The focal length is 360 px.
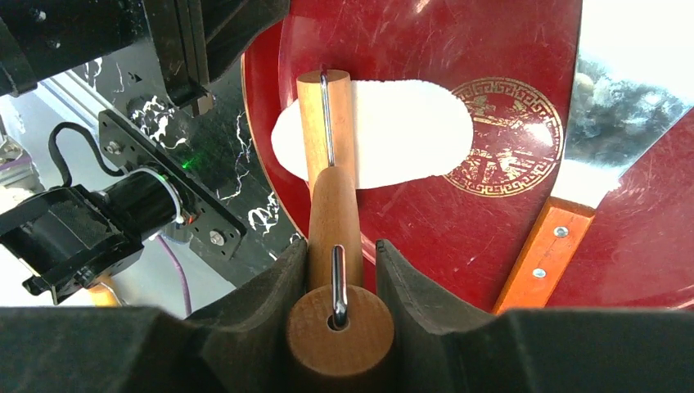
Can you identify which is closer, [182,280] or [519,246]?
[519,246]

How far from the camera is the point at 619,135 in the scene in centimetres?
16.3

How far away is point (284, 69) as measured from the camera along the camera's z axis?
0.232m

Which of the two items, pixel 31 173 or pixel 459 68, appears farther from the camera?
pixel 31 173

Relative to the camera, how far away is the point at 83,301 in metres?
0.646

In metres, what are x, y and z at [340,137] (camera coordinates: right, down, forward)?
(-0.004, -0.036, 0.206)

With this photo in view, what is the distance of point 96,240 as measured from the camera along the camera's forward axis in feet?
0.935

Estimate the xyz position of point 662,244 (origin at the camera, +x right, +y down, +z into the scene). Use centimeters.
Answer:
(16.3, 2.3, 18.1)

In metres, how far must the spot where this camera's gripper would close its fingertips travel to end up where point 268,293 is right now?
0.067

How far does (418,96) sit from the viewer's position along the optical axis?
198 mm

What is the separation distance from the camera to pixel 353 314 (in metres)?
0.080

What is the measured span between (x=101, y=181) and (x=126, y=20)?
16.67 inches

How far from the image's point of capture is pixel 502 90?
7.04 inches

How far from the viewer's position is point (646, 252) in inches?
7.36

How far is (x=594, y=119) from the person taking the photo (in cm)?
16.5

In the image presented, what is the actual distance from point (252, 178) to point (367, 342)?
284 mm

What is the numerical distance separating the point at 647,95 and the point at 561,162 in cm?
4.5

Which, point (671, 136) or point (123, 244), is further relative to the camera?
point (123, 244)

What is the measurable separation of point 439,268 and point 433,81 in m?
0.136

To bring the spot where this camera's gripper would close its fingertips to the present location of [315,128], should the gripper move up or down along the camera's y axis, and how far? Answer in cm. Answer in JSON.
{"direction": "up", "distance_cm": 5.8}

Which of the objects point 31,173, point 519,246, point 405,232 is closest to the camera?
point 519,246

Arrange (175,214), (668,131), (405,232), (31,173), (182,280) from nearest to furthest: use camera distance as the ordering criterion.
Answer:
(668,131) < (405,232) < (175,214) < (182,280) < (31,173)

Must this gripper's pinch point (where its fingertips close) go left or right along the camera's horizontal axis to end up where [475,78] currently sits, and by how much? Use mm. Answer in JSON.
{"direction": "right", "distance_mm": 74}

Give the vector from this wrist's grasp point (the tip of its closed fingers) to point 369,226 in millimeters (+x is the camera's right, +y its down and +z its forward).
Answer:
(25, 2, 123)

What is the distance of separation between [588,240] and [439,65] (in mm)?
128

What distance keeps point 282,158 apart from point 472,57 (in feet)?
0.458

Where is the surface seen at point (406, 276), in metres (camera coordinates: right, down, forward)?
(0.016, 0.021, 0.097)
